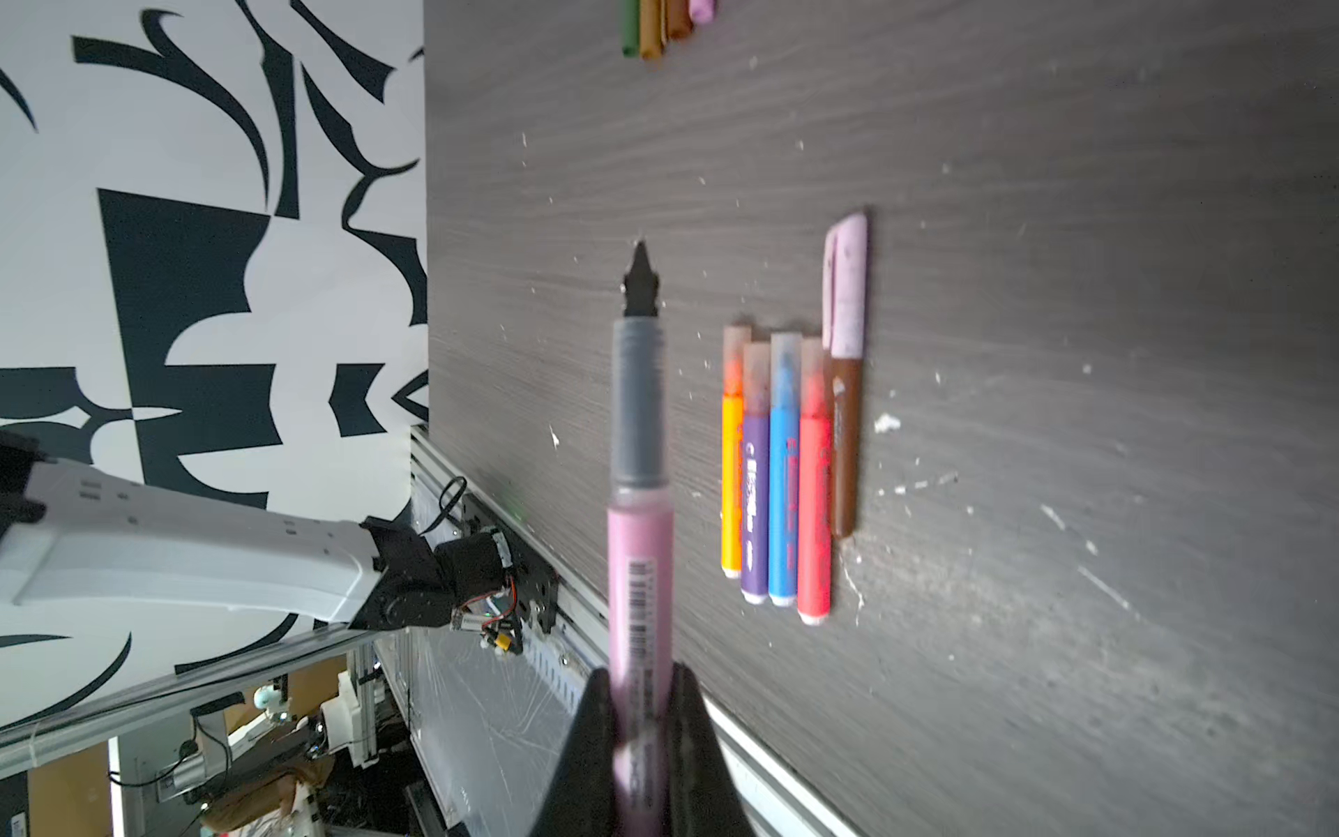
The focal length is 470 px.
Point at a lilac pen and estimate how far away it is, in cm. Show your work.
Pixel: (644, 652)
Endpoints: (608, 539), (672, 539)
Size in pixels = 672 − 608 = 64 px
Real size ≈ 1.1 cm
Depth = focal length × real size ÷ size in pixels = 470 × 1.1 ÷ 64 = 8.1 cm
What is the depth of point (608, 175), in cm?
33.5
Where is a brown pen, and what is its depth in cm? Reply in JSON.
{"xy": [848, 236], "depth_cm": 20.5}
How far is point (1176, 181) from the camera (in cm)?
14.3
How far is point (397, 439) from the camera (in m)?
0.715
